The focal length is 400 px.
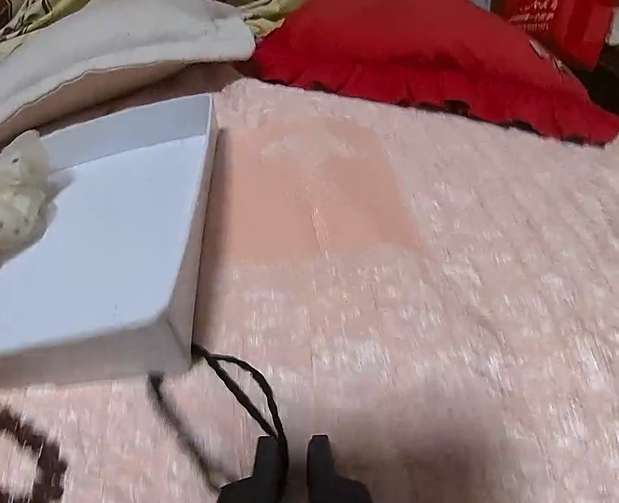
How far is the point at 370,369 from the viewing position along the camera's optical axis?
0.458ft

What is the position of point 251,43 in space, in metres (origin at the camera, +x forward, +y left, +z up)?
(0.330, 0.049, 0.196)

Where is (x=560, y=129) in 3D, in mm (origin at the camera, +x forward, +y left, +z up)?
(299, -225, 125)

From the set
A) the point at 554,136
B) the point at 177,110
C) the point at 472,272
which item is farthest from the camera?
the point at 554,136

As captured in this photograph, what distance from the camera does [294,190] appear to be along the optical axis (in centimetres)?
22.2

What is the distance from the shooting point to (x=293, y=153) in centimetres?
25.2

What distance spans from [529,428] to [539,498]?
27mm

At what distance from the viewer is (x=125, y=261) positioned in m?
0.19

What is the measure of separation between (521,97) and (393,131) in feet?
0.45

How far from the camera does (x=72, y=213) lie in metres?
0.23

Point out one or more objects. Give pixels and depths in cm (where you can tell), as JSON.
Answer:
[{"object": "thin black cord", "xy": [241, 376]}, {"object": "cream cushion", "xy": [86, 66], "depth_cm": 31.7}]

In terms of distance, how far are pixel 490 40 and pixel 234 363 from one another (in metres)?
0.36

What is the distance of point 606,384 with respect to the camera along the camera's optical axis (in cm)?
13.0

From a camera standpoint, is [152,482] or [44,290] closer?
[152,482]

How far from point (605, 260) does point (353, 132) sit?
0.604ft

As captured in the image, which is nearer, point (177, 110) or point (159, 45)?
point (177, 110)

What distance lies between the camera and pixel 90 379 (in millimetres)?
135

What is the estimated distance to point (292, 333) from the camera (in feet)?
0.50
